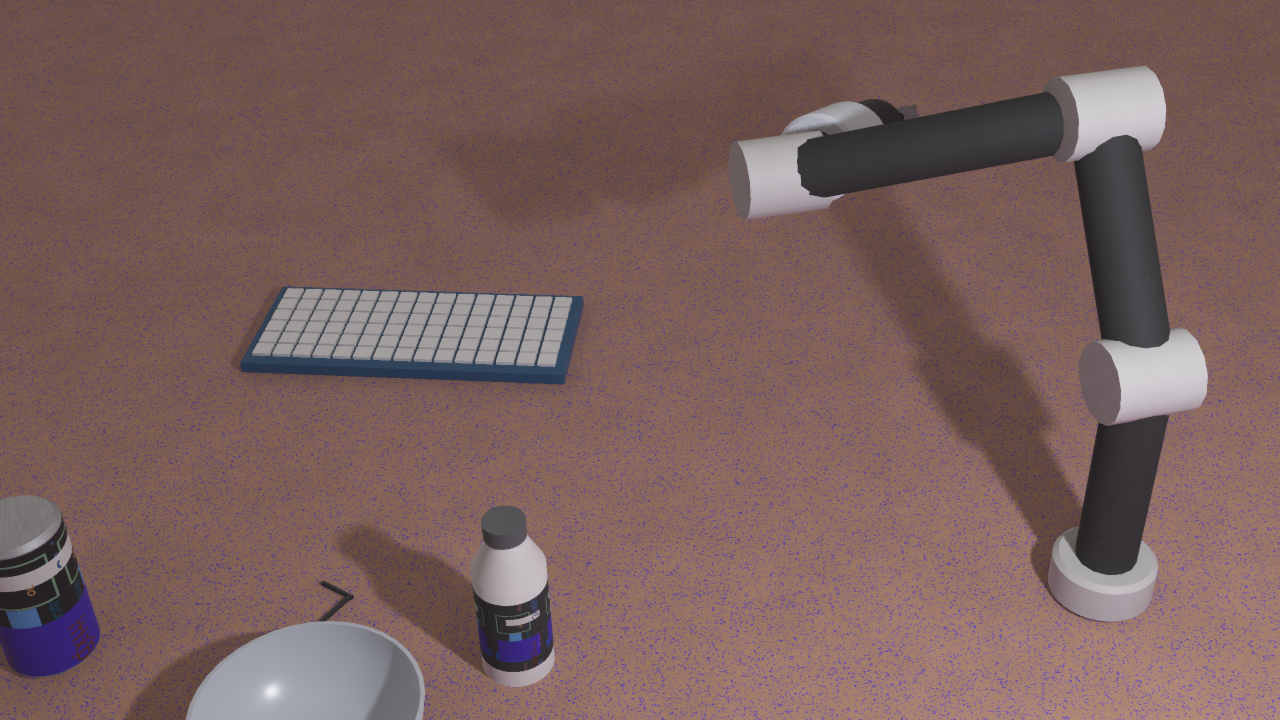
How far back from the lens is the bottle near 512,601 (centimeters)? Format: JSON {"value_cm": 100.5}
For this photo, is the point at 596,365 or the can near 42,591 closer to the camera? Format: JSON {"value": "can near 42,591"}
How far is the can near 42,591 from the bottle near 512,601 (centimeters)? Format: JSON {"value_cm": 32.7}
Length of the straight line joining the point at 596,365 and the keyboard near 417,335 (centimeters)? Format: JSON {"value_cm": 17.1}
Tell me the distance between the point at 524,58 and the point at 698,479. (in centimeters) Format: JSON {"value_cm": 88.3}
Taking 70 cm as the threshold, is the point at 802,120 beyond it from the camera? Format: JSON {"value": true}
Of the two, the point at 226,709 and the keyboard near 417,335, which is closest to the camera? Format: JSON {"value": "point at 226,709"}
